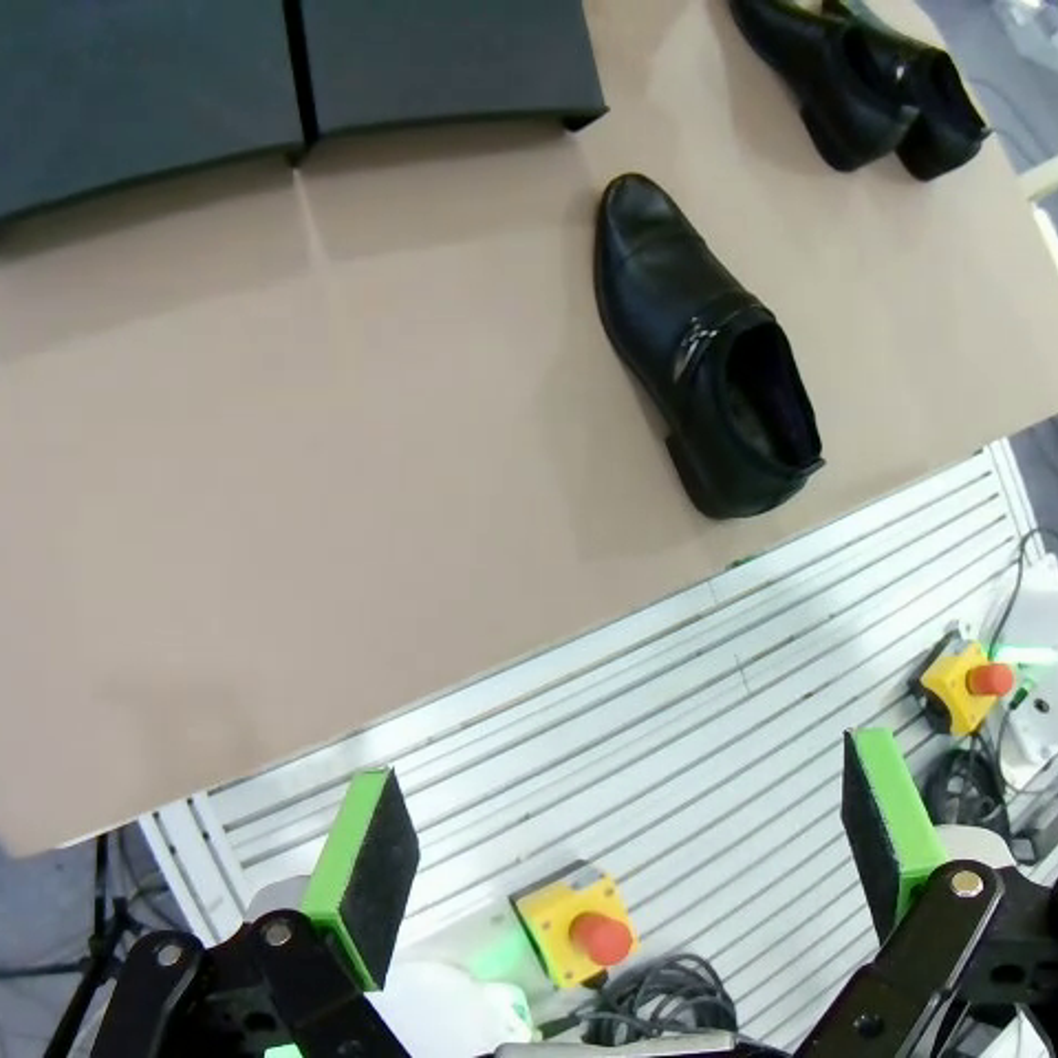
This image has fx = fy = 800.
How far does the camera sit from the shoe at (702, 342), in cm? 50.6
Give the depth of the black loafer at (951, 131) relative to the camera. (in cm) 71.8
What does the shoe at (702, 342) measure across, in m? 0.101
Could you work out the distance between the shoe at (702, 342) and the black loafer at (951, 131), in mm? 474
